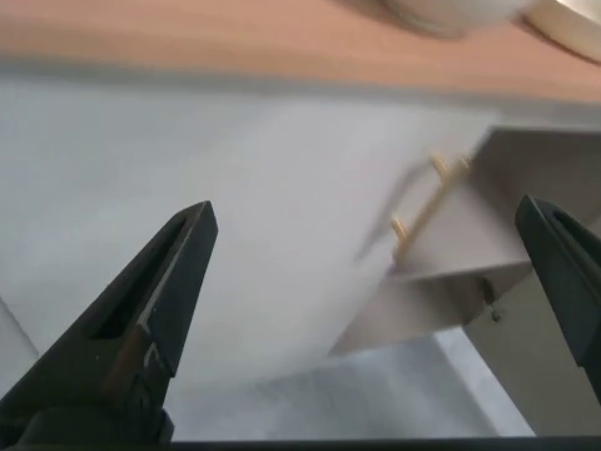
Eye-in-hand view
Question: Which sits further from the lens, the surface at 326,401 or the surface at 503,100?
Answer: surface at 326,401

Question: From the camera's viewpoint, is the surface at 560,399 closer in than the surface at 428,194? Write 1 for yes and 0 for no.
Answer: 0

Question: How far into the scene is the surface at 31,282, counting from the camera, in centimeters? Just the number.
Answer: 32

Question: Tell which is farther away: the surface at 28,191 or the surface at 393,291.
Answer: surface at 393,291

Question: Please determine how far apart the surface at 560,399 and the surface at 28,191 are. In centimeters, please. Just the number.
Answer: 87

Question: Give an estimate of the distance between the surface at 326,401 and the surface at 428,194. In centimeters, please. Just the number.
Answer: 62

